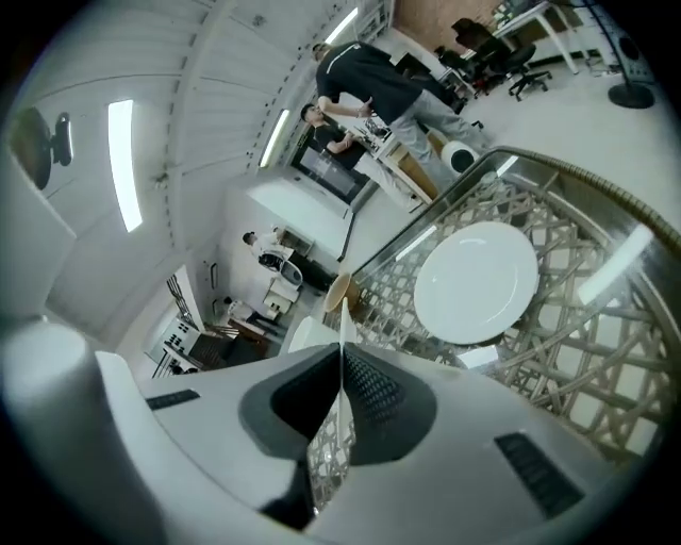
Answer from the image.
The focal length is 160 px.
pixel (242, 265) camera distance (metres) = 4.115
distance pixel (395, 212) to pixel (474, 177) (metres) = 2.282
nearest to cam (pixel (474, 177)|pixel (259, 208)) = pixel (474, 177)
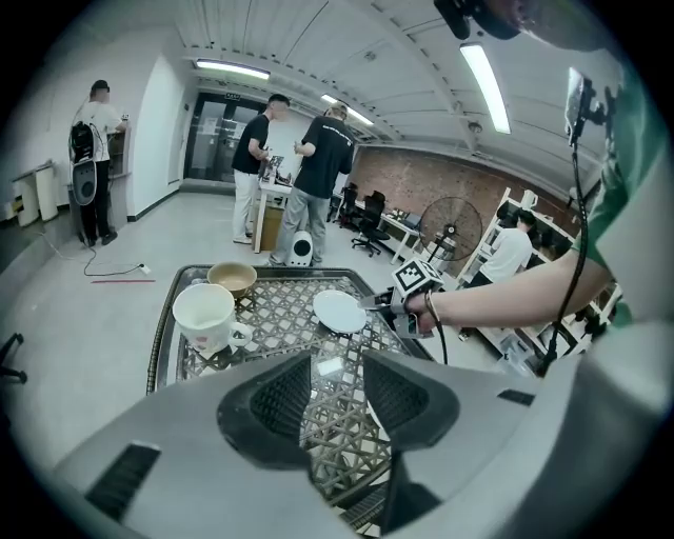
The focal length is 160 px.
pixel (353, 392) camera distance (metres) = 0.272
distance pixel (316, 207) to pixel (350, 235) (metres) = 2.524
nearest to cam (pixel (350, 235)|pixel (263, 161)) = pixel (263, 161)
